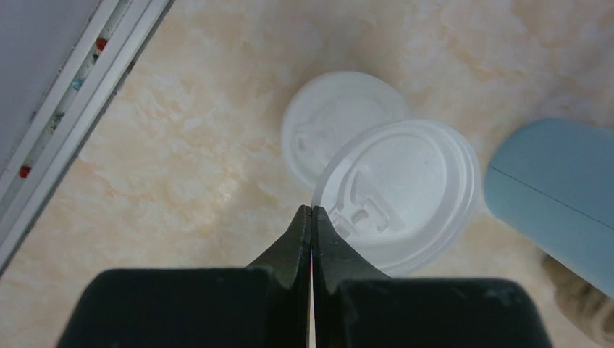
Relative to the camera, the point at (300, 119) sits at a depth of 21.0 centimeters.
The range from the camera to the point at (324, 86) is 20.4 centimeters.
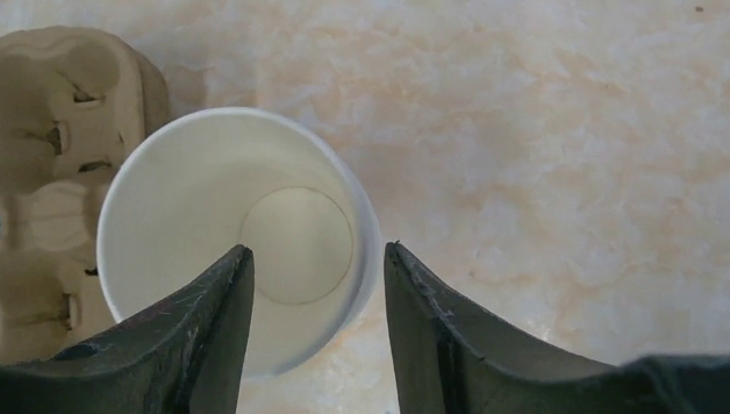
Relative to the camera, the point at (532, 207) sits at a depth of 32.9 centimeters.
The range from the camera to the point at (628, 266) is 32.3 centimeters.
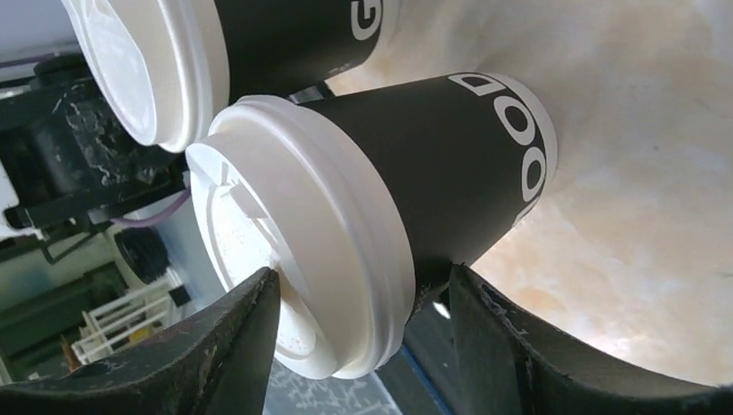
Relative to the camera, the point at (397, 179) sits at a depth of 12.3 centimeters.
The range from the camera to the point at (564, 211) is 19.4 centimeters.
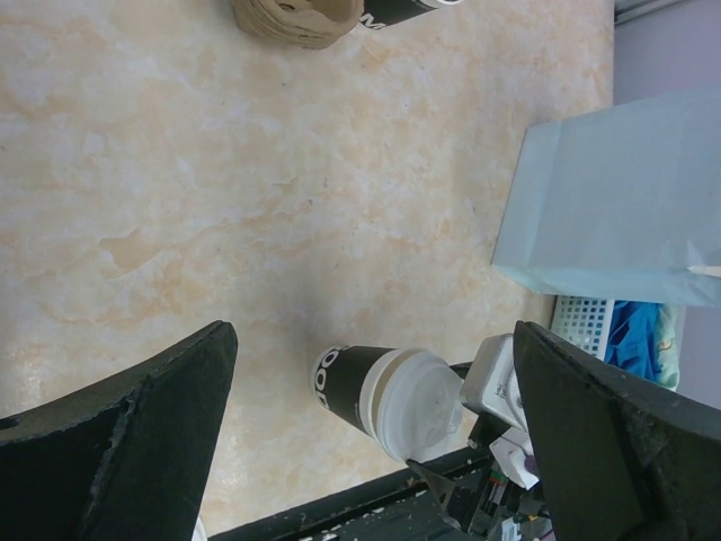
Relative to the camera, the point at (274, 62) sits at a depth of 44.3 centimeters.
The range from the camera to the point at (44, 97) is 33.8 centimeters.
